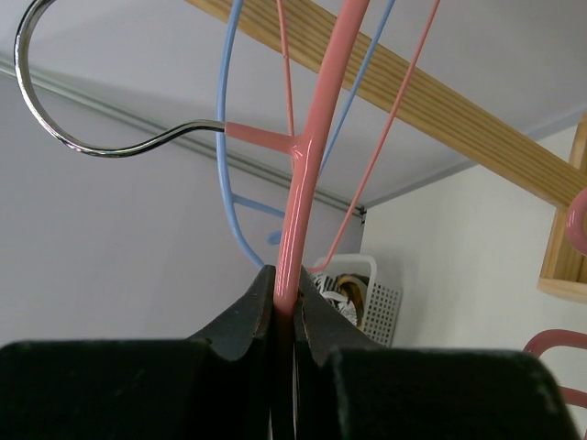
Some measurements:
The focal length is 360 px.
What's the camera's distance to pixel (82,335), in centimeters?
About 71.7 cm.
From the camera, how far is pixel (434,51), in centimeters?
About 49.1 cm.
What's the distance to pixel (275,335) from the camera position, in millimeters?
About 81 mm.
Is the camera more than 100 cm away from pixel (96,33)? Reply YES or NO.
NO.
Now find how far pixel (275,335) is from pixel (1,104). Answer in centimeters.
About 92.7 cm.
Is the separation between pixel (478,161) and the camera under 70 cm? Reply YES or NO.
YES.
